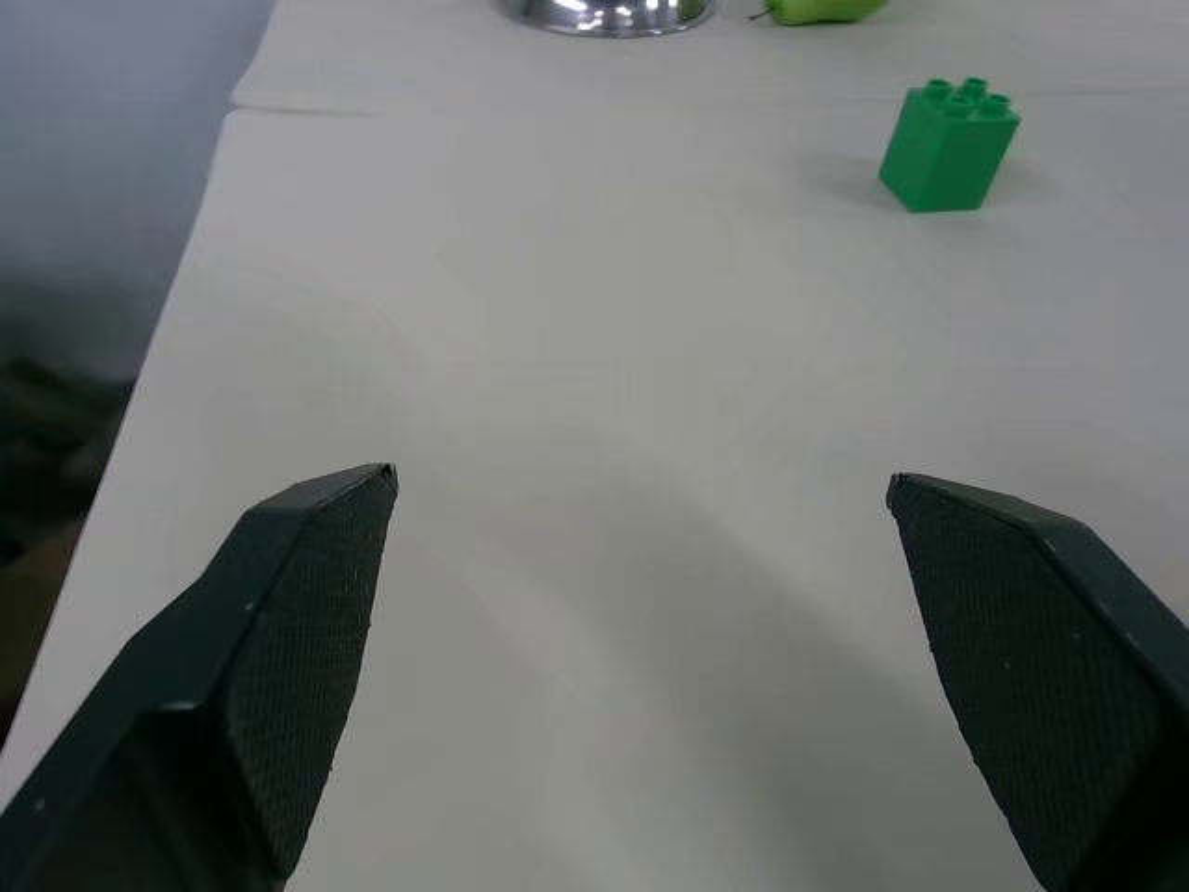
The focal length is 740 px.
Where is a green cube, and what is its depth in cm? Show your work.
Location: (948, 144)
Edge pixels: (918, 210), (976, 78)
Size in the image = √((976 - 918)² + (210 - 78)²) = 144 px
True size ≈ 5.0 cm
Depth = focal length · true size / size in the image = 740 · 5.0 / 144 = 25.7 cm
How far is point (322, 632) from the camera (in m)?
0.074
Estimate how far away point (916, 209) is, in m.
0.271
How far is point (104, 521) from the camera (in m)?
0.168
